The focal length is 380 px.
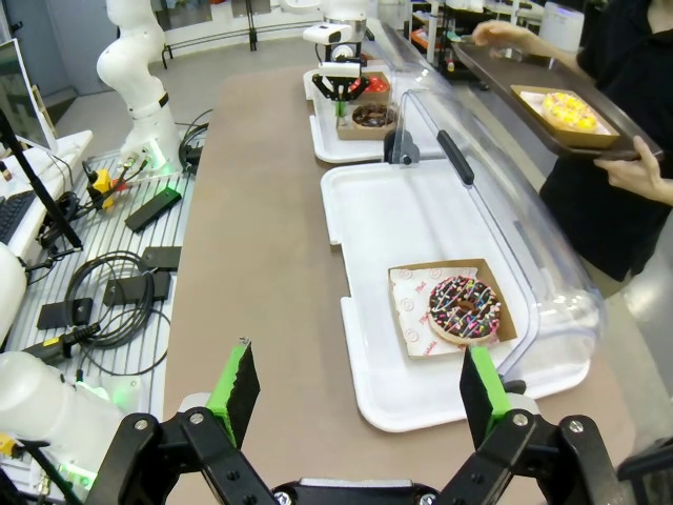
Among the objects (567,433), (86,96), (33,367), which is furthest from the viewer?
(86,96)

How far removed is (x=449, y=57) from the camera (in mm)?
2678

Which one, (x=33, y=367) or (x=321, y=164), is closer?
(x=33, y=367)

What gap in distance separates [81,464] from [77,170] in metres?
0.95

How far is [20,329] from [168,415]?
56.0 centimetres

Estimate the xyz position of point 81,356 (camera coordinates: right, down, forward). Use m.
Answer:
(-0.490, 0.181, 0.603)

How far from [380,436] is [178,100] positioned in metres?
2.96

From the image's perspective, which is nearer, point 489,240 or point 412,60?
point 489,240

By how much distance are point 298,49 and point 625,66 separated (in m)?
3.31

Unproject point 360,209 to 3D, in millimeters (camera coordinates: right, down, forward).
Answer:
(37, -83, 616)

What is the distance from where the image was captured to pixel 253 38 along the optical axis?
329.9 cm

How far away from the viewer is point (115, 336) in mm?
636

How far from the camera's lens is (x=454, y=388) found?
414mm

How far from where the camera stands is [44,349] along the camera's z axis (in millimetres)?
572

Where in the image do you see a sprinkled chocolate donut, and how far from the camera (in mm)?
(462,307), 452 mm

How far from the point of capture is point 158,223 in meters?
0.84

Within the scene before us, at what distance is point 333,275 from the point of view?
54.4cm

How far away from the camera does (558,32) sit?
234.2 centimetres
